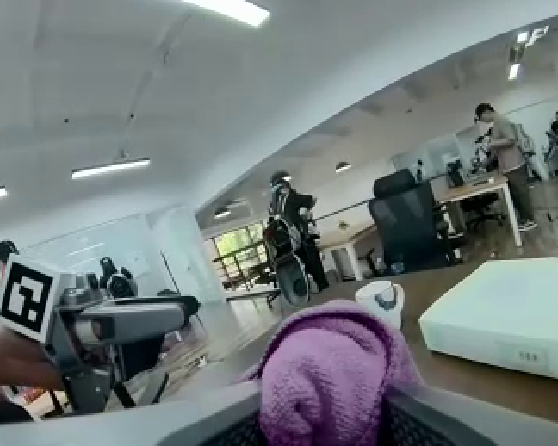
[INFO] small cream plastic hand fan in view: no
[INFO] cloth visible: yes
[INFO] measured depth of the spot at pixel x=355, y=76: 9 feet
